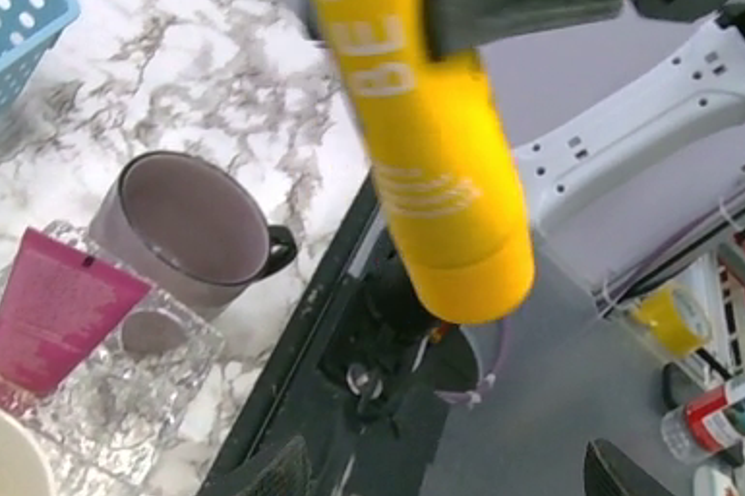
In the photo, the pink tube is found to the left of the gripper.
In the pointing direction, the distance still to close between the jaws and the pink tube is twelve centimetres.
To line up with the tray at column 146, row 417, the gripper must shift left.
